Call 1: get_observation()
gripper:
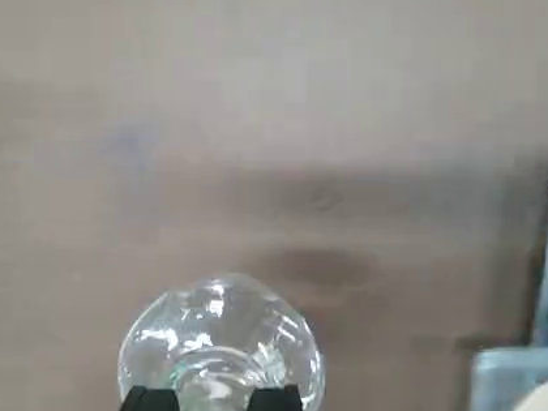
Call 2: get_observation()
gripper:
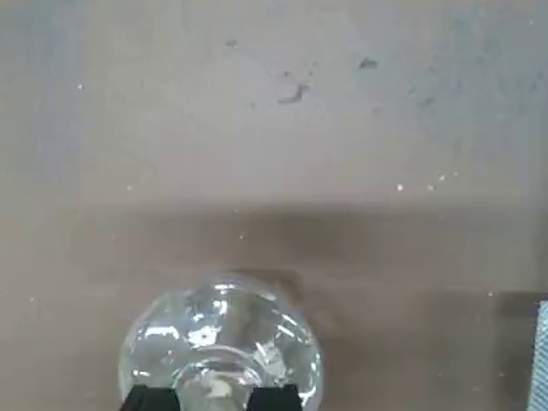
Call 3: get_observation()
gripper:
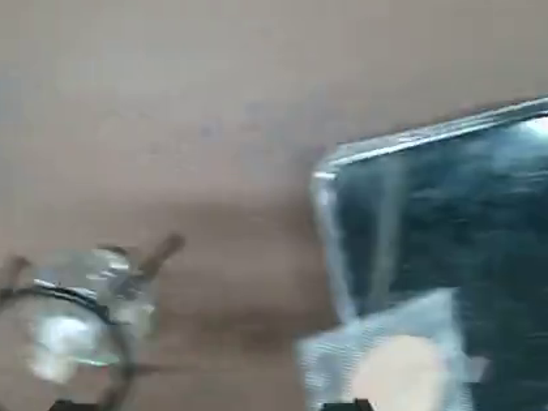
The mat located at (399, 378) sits 37.1cm from the camera.
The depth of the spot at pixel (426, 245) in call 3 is 37.6cm.
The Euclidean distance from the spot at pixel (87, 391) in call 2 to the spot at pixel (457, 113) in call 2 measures 22.8cm.
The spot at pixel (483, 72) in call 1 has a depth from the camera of 31.2cm.
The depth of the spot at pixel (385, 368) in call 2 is 24.9cm.
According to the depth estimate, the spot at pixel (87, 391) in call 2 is 25.2cm from the camera.
